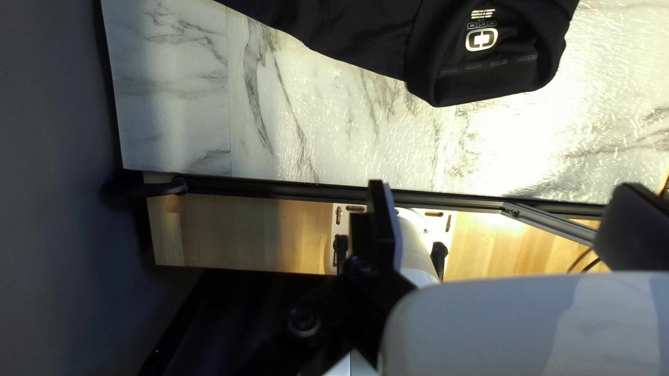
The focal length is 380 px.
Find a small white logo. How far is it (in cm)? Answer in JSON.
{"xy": [482, 37], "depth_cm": 47.0}
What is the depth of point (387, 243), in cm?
10.7
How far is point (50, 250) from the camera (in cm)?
44.8
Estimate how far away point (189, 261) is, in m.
0.617
